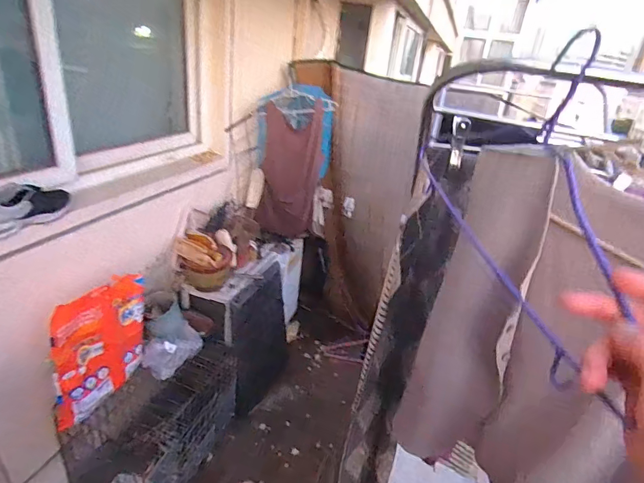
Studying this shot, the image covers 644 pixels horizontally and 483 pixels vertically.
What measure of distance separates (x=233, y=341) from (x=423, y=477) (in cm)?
89.8

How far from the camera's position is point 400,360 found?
0.925 meters

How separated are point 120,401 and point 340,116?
5.241ft

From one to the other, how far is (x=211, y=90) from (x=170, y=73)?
0.229 meters

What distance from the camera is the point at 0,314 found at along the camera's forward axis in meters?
1.057

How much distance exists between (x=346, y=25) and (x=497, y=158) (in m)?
2.356

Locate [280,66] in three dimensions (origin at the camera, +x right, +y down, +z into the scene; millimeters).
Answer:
(-214, -889, 2047)

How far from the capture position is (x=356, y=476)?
3.572 feet

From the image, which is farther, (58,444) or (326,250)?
(326,250)

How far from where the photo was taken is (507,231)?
61.0 cm

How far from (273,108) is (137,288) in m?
0.971

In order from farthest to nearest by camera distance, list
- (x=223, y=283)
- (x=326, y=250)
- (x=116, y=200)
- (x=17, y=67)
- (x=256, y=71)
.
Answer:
1. (x=326, y=250)
2. (x=256, y=71)
3. (x=223, y=283)
4. (x=116, y=200)
5. (x=17, y=67)

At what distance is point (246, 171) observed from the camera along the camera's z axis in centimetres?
202.4

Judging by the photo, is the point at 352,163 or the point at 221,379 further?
the point at 352,163

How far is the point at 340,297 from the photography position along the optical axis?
230.9cm

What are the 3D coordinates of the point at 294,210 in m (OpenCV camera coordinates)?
(-0.131, -0.150, 1.944)

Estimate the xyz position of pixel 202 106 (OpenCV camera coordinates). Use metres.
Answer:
(-0.496, -0.558, 1.665)

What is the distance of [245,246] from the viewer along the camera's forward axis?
1.701 meters

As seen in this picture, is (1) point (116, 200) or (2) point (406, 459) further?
(2) point (406, 459)

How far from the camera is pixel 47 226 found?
3.542 feet

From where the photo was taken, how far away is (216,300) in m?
1.615

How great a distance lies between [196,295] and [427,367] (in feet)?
3.665

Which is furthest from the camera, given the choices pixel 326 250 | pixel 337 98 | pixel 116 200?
pixel 326 250
